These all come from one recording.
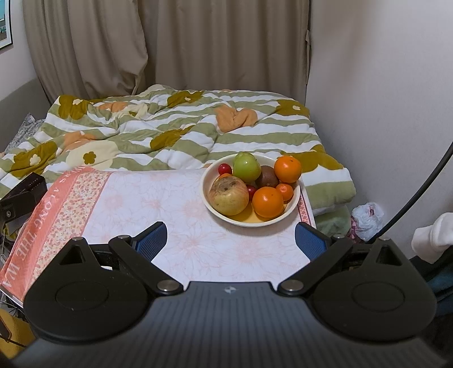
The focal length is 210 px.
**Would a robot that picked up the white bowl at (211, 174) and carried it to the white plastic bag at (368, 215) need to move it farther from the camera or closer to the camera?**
Farther

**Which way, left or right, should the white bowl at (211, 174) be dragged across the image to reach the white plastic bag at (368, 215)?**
Right

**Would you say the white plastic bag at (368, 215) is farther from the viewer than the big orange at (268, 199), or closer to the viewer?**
Farther

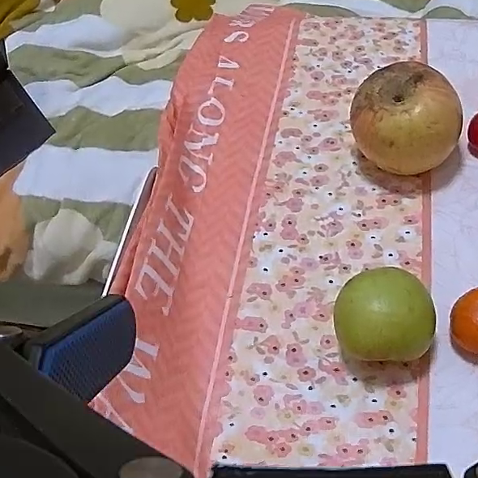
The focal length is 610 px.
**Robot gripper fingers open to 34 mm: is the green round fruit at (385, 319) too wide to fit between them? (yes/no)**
Yes

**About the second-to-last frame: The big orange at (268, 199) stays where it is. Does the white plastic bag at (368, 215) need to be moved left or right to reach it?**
Left

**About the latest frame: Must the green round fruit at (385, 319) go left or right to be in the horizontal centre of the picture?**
Left

